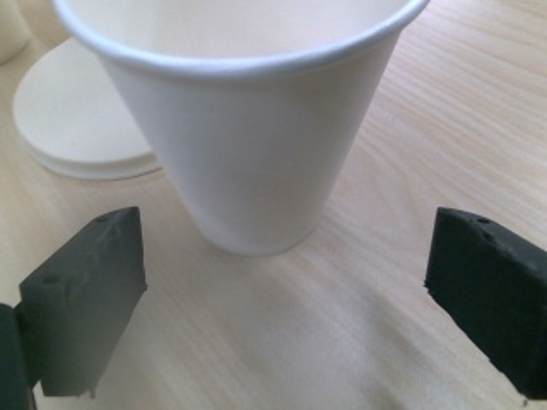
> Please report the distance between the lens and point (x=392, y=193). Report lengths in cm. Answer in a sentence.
From the viewpoint of this photo, point (x=392, y=193) is 15.3 cm away.
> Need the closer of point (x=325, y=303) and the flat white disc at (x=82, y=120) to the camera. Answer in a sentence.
Of point (x=325, y=303) and the flat white disc at (x=82, y=120), the one in front from the camera's view is point (x=325, y=303).
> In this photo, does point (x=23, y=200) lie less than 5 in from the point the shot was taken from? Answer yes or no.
no
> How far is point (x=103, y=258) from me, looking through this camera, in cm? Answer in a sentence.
From where the picture was taken, point (x=103, y=258) is about 7.4 cm away.
